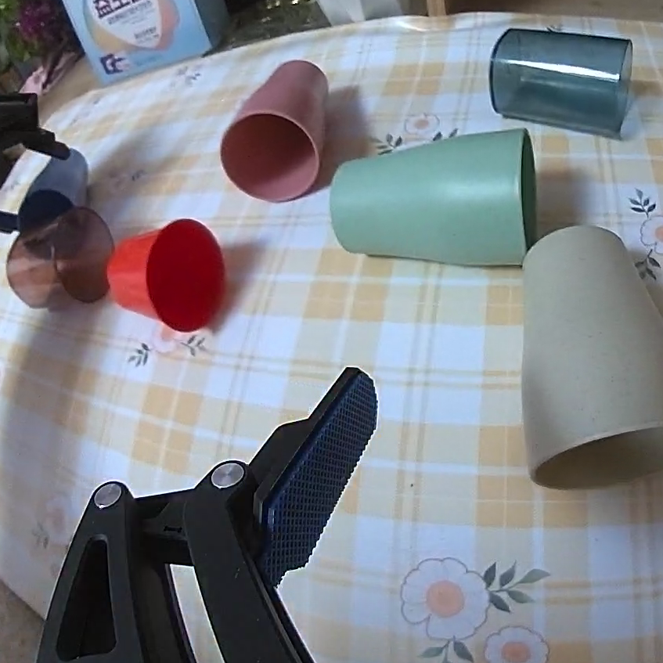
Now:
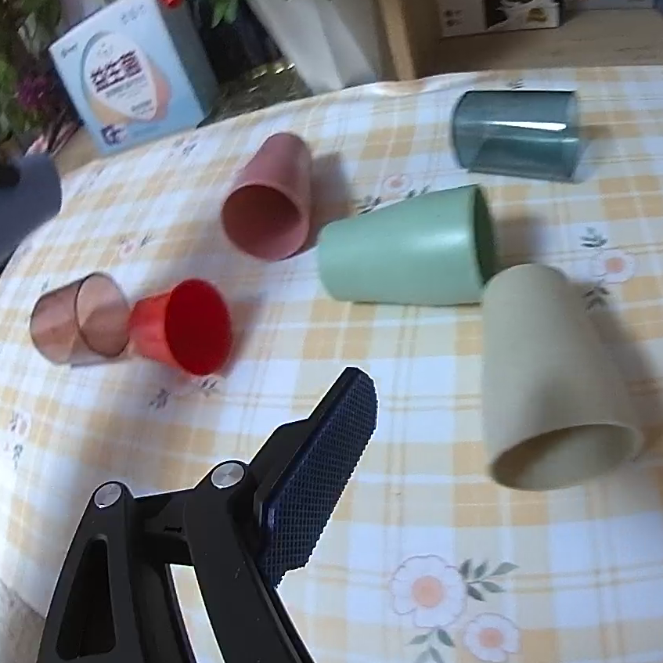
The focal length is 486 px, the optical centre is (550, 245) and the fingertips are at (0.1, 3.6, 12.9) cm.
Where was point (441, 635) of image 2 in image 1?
[458, 648]
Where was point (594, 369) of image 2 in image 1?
[657, 351]
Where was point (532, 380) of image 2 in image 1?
[588, 359]
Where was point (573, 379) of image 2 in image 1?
[634, 361]
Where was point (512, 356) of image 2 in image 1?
[563, 330]
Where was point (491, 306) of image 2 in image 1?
[537, 270]
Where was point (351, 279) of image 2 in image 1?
[367, 228]
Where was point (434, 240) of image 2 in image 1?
[469, 188]
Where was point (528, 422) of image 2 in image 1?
[585, 409]
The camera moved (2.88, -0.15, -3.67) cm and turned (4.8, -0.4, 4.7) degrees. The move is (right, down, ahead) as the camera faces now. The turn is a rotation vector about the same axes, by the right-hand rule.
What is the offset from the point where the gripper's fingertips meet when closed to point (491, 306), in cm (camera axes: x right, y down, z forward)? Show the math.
In image 1: (537, 270)
Lens distortion: small
With the camera's turn undone = (537, 270) rotated by (-4.8, 0.4, -4.7) degrees = (544, 312)
Parallax in x = 544 - 491 = 53 px
Pixels from centre = 544 - 550 = -6 px
Depth = (focal length · move right - pixels from centre · move ahead) / parallax = (486 · 2.88 - (-6) · (-3.67)) / 53 = (1399.68 - 22.02) / 53 = 1377.66 / 53 = 26.0 cm
Right of the camera = (x - centre x) · depth / focal length = (491 - 550) · 26.0 / 486 = -3.2 cm
Down from the camera = (y - centre y) · depth / focal length = (306 - 245) · 26.0 / 486 = 3.3 cm
Offset = (right, down, depth) - fingertips = (-3.2, 3.3, 26.0) - (0.1, 3.6, 12.9) = (-3.3, -0.3, 13.1) cm
If I closed now, would that point be between the fingertips? no
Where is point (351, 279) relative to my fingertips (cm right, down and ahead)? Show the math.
In image 1: (367, 228)
Lens distortion: too large to triangulate
Estimated depth ≈ 27.9 cm
Right of the camera ≈ -12.1 cm
Down from the camera ≈ 2.1 cm
Offset = (right, down, depth) - fingertips = (-12.1, 2.1, 27.9) - (0.1, 3.6, 12.9) = (-12.2, -1.5, 15.0) cm
If I closed now, would that point be between the fingertips? no
